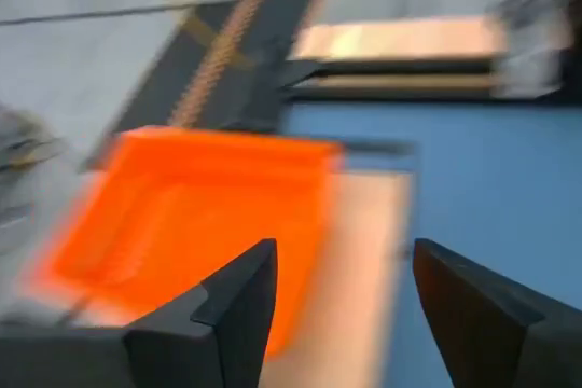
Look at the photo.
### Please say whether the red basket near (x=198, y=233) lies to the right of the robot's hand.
no

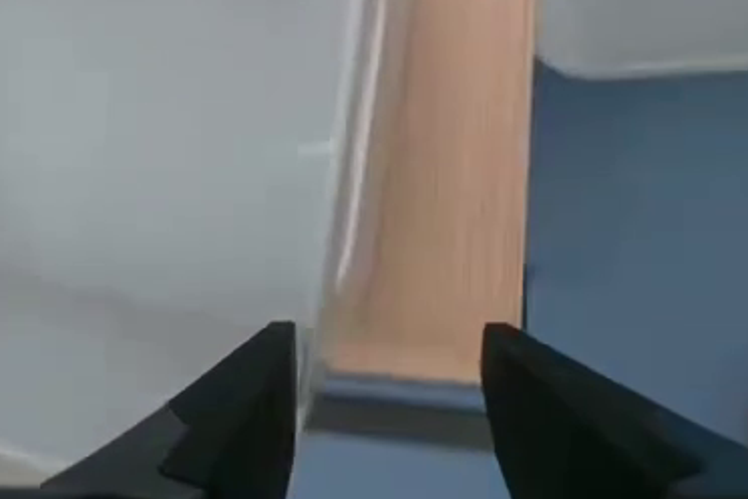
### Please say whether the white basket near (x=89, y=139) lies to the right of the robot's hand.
no

